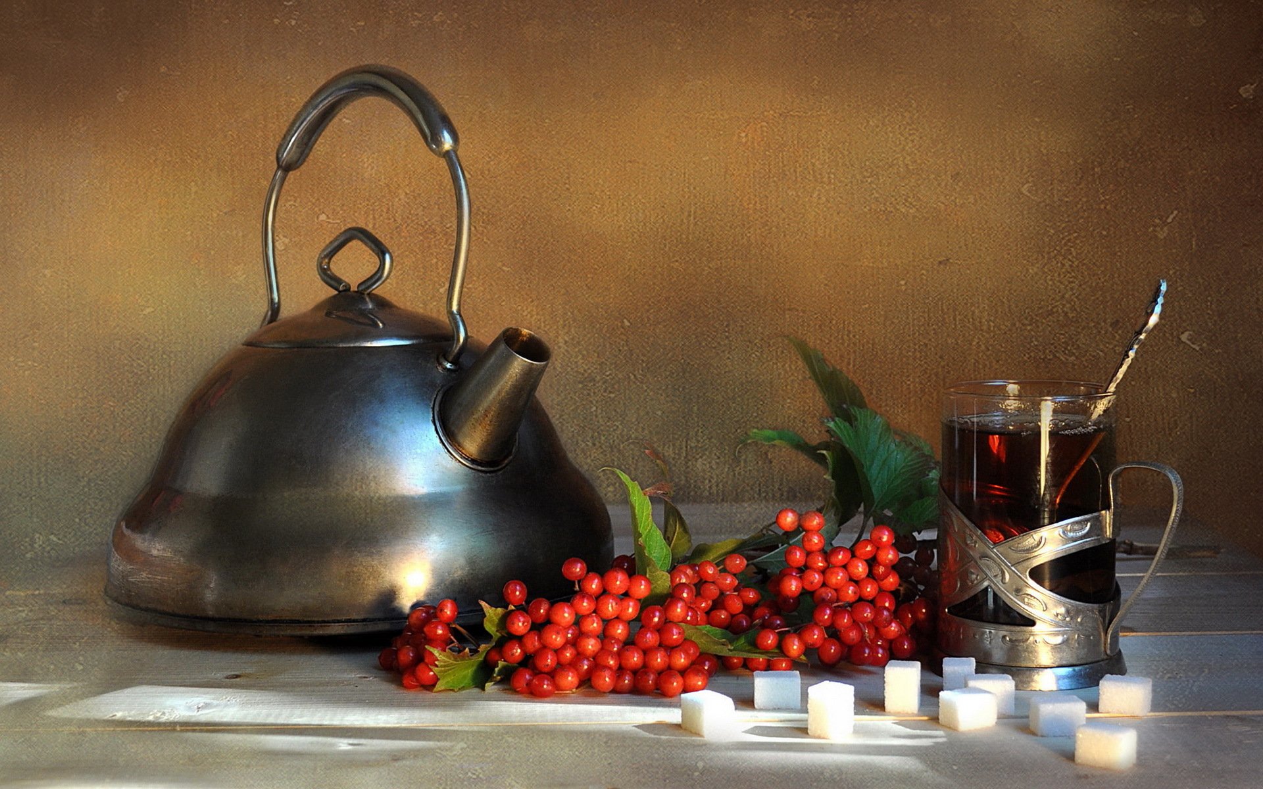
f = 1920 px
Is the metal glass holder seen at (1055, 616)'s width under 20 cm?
Yes
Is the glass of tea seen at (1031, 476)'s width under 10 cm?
Yes
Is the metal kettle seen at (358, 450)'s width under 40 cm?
Yes
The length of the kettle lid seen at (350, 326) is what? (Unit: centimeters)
It comes to about 9.2 cm.
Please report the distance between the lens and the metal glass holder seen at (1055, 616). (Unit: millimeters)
The metal glass holder seen at (1055, 616) sits about 759 mm away.
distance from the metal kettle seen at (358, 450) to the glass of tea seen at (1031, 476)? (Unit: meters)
About 0.279 m.
